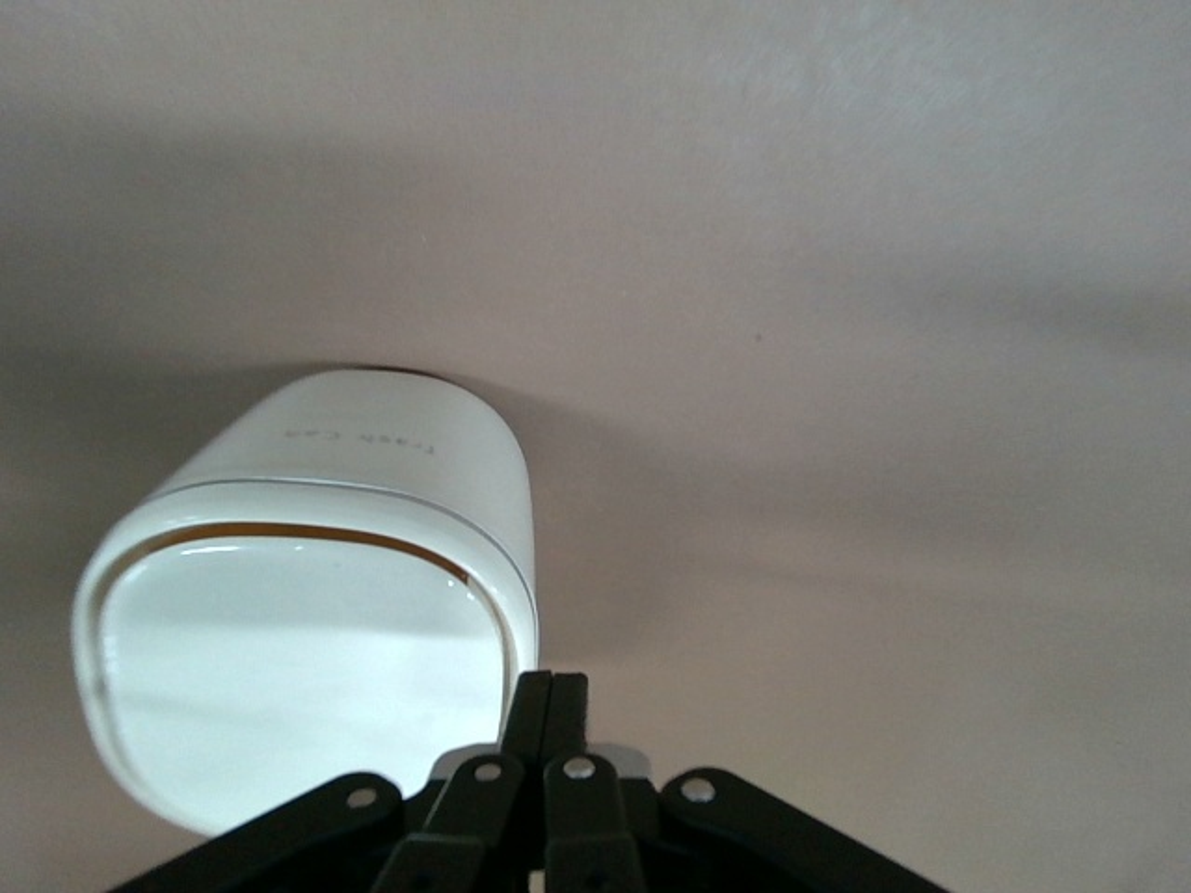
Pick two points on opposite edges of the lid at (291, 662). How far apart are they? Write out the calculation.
True size ≈ 12.4 cm
Edge pixels: (90, 703), (501, 621)
Apparent size = √((501 - 90)² + (703 - 621)²) = 419 px
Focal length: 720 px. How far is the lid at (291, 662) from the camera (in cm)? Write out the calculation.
Distance from the camera = focal length · true size / apparent size = 720 · 12.4 / 419 = 21.3 cm
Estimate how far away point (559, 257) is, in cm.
29.8
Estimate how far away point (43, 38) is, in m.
0.253
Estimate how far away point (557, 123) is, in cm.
27.7
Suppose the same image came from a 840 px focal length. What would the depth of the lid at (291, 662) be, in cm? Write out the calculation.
Distance from the camera = focal length · true size / apparent size = 840 · 12.4 / 419 = 24.9 cm
